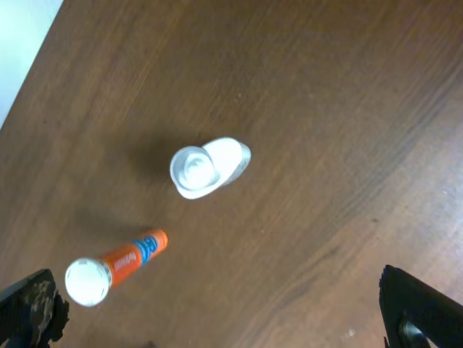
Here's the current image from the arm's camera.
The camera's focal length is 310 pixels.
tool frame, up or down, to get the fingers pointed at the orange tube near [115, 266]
down
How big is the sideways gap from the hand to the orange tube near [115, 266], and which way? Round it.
left 7 centimetres
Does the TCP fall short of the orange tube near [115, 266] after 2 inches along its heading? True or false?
true
